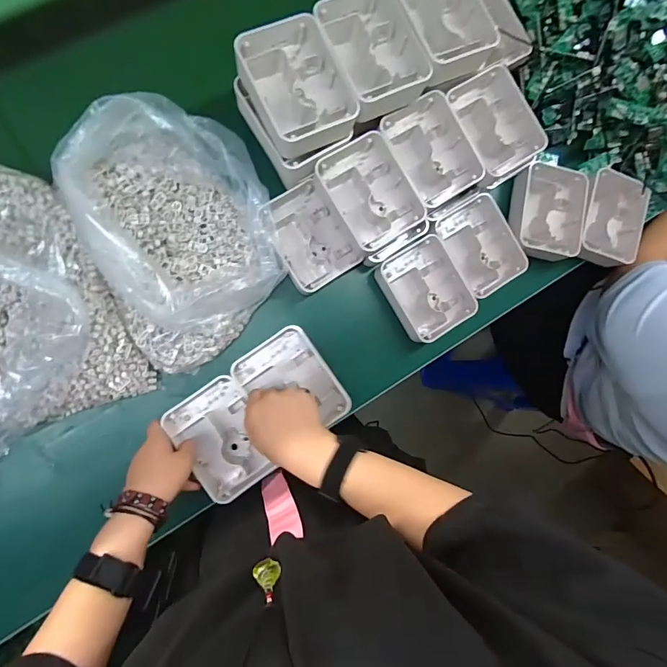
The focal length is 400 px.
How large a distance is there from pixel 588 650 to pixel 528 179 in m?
0.545

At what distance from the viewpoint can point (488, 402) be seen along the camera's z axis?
1.295 meters

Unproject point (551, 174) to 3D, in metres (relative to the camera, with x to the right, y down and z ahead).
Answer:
(0.332, -0.242, 0.613)

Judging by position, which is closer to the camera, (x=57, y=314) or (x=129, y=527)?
(x=129, y=527)

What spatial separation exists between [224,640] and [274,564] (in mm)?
63

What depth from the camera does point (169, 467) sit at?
430 mm

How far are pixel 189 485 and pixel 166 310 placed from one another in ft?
0.678

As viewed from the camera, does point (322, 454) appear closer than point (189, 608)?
No

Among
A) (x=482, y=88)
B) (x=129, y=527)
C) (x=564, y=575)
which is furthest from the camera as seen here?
(x=482, y=88)

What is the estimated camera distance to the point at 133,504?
387 mm

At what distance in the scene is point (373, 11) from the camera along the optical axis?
477mm

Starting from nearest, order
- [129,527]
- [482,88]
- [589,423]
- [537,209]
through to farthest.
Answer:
[129,527] → [482,88] → [537,209] → [589,423]

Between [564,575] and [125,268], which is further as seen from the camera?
[125,268]

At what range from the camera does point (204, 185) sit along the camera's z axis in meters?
0.521

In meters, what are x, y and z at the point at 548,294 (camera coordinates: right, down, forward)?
(0.398, -0.071, 0.744)

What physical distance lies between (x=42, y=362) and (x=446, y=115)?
1.841ft

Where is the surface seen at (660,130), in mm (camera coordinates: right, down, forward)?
(467, -291, 575)

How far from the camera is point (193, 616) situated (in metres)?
0.262

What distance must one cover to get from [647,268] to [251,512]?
623 millimetres

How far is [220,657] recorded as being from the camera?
222 mm

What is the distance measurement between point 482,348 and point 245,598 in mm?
1100

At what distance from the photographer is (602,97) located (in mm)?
560

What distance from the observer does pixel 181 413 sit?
50.6cm
